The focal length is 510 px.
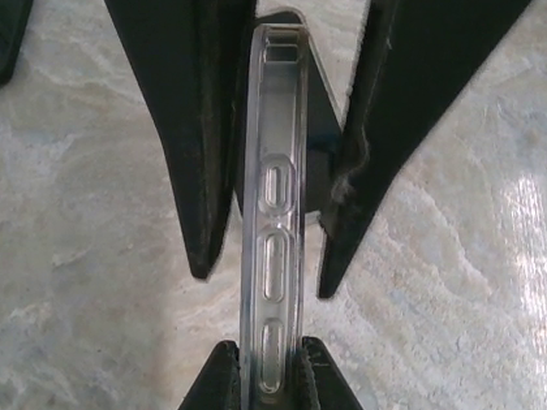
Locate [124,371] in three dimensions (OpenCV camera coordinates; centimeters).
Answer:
(-8.0, 8.9, 27.3)

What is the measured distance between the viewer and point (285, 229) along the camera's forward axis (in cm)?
8.5

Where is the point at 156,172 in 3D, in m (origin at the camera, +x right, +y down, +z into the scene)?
(-0.072, -0.020, 0.314)

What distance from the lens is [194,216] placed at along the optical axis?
0.314 feet

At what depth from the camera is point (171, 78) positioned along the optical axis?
0.256ft

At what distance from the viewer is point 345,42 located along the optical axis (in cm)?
33.6

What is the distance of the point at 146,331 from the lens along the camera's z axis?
0.918 ft

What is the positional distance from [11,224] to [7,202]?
0.016m

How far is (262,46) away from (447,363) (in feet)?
0.722

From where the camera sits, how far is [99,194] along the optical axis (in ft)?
1.022

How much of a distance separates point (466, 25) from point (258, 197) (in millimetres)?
41

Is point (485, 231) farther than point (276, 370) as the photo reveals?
Yes

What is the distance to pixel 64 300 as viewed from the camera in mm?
290

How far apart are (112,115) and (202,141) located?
0.878ft

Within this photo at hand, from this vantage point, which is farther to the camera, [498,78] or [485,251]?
[498,78]

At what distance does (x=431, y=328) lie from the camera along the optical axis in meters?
0.268

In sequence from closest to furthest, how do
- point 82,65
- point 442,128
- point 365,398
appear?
1. point 365,398
2. point 442,128
3. point 82,65

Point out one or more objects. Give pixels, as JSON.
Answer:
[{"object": "clear phone case", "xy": [275, 205]}]
